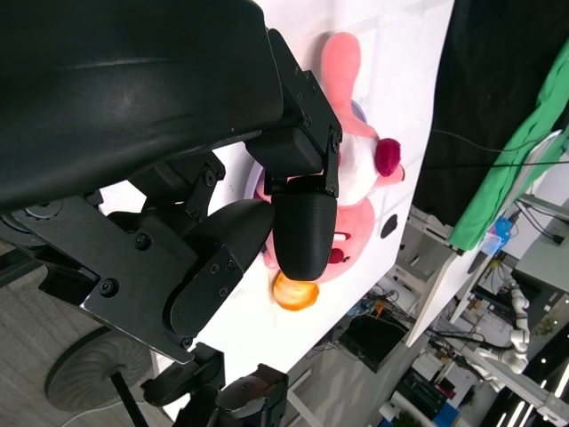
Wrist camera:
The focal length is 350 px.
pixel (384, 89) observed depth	467 millimeters
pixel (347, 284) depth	729 millimeters
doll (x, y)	(356, 169)
